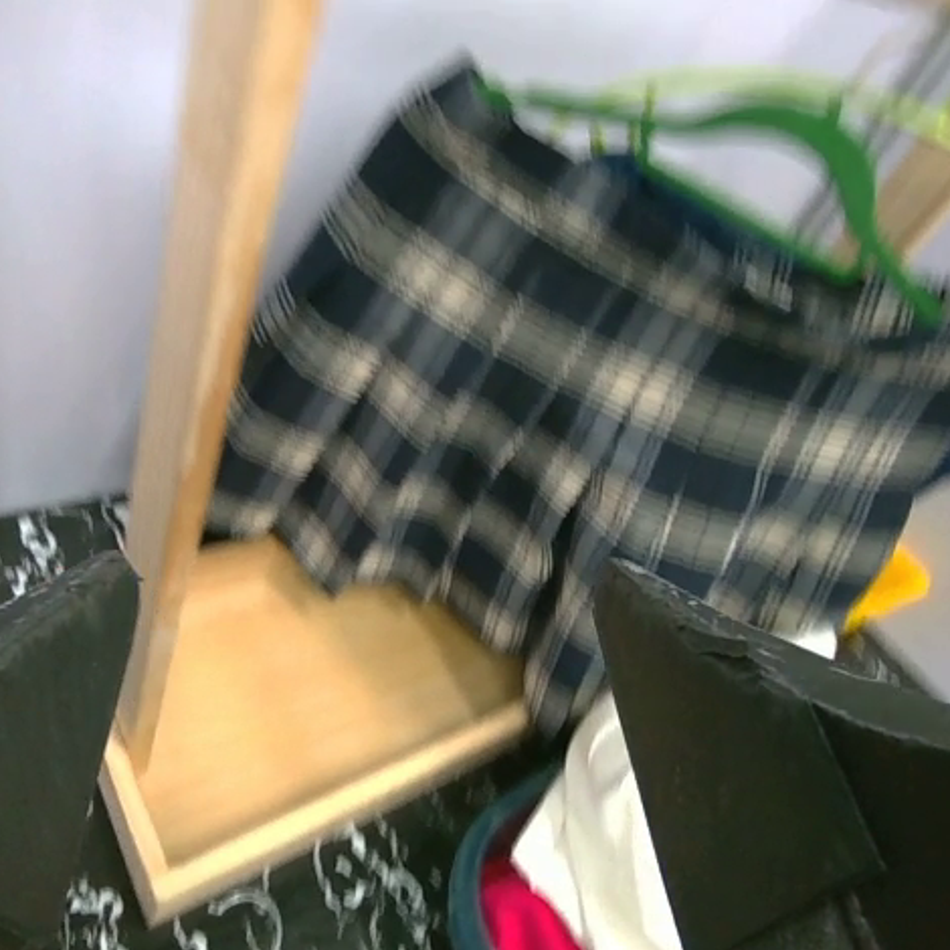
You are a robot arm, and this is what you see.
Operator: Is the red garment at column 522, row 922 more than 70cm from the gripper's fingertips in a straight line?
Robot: no
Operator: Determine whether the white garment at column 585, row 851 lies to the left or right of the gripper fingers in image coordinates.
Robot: right
